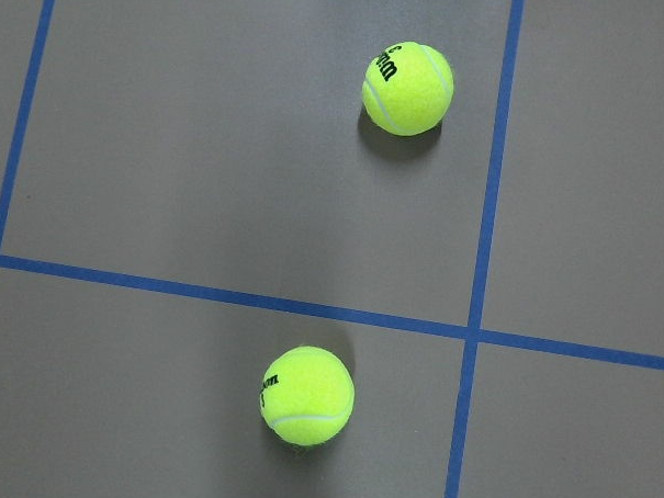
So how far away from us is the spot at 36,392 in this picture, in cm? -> 41.3 centimetres.
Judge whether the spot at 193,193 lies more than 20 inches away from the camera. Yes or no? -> No.
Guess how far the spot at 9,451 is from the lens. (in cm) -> Close to 41.0 centimetres.
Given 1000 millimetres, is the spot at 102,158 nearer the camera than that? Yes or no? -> Yes.
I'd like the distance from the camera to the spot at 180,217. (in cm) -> 41.9 centimetres or so.
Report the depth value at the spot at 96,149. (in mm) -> 427 millimetres, roughly.
